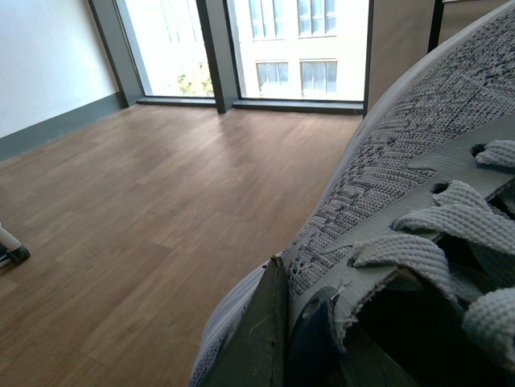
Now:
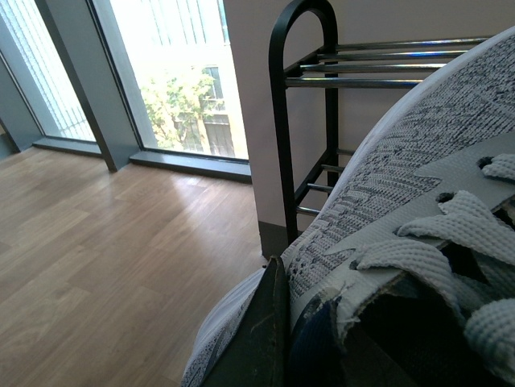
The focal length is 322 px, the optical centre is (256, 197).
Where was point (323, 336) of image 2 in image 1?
on the gripper
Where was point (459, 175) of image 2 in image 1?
moved
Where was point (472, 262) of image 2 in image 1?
on the gripper
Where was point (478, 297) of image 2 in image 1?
on the gripper
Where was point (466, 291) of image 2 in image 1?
on the gripper
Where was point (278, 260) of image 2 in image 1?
on the gripper
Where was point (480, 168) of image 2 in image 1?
on the gripper
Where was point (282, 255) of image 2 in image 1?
on the gripper
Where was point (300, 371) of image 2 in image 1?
on the gripper
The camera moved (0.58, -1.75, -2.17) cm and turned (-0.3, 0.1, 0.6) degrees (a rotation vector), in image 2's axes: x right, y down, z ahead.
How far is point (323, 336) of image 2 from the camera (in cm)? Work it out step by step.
Match in image 1: it moves with the camera, so can't triangulate
Estimated depth ≈ 6.4 cm
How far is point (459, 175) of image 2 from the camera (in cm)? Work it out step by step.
Match in image 1: it moved, so can't triangulate
Estimated depth ≈ 8.6 cm
